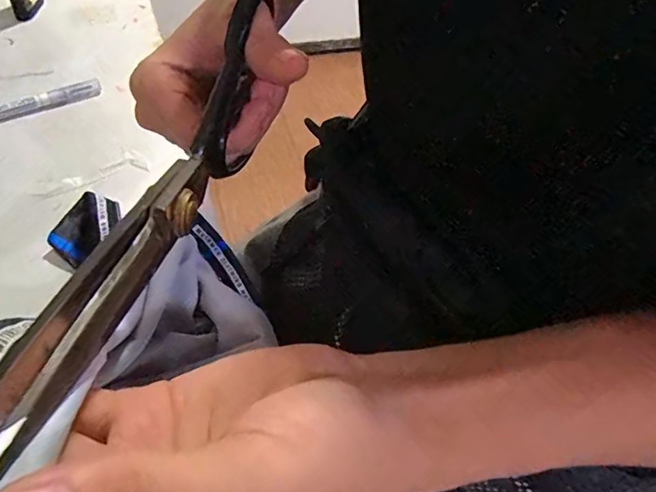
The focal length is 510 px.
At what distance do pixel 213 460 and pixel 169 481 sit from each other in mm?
12

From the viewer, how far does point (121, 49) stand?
0.490 metres

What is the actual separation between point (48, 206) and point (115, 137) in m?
0.085

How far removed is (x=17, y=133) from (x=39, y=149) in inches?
1.00

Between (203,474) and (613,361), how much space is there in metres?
0.180

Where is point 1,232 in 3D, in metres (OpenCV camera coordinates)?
(-0.245, -0.010, 0.349)

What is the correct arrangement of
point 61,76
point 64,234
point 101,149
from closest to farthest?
point 64,234
point 101,149
point 61,76

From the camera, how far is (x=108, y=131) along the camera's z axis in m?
0.420

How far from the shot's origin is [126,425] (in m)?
0.148

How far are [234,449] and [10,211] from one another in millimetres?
339

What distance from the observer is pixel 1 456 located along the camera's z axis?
10.0cm

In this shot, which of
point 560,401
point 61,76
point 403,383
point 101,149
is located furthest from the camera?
point 61,76

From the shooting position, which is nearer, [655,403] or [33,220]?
[655,403]

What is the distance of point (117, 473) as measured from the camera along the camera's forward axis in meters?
0.101

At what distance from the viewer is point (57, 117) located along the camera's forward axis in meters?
0.432

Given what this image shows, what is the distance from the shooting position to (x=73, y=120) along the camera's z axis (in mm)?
432

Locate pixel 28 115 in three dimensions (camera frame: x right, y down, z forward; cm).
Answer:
(-26.6, -11.6, 42.0)

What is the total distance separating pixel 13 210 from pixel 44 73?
0.549 ft

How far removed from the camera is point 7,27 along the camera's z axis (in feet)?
1.596

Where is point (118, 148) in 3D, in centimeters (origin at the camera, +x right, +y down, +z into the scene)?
(-17.8, -8.2, 41.0)

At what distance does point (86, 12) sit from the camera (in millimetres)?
519

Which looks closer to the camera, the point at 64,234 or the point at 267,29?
the point at 267,29

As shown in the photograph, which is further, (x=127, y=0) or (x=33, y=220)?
(x=127, y=0)
